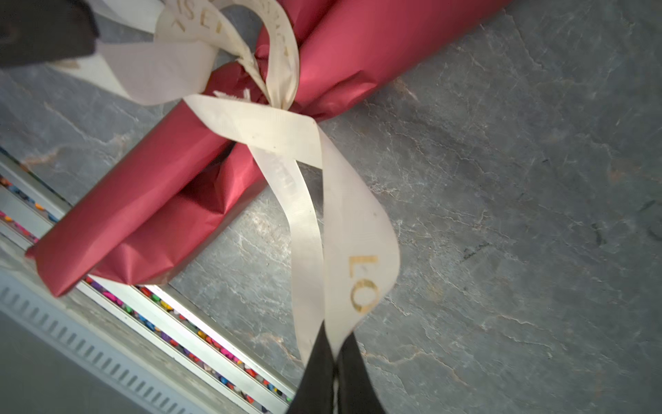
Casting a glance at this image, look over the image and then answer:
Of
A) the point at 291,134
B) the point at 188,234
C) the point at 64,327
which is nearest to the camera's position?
the point at 291,134

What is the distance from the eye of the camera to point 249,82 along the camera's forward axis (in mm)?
164

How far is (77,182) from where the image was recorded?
0.722ft

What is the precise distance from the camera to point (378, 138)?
0.722 feet

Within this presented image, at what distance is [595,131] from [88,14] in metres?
0.36

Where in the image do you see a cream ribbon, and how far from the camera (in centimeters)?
[279,129], 13.4 centimeters

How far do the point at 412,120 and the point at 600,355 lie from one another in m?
0.35

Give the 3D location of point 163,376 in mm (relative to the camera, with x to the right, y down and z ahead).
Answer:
(-196, 190, 265)

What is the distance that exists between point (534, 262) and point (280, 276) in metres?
0.27

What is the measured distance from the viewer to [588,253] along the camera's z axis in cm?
25.1

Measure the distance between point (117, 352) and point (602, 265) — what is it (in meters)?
0.54

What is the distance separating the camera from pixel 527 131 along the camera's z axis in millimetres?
223

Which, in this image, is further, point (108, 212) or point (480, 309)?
point (480, 309)

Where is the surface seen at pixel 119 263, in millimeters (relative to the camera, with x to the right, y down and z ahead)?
(-174, 48, 187)

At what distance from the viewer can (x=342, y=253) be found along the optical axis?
76mm

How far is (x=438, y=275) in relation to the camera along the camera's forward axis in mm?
250

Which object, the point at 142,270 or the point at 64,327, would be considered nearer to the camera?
the point at 142,270

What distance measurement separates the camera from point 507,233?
243 millimetres
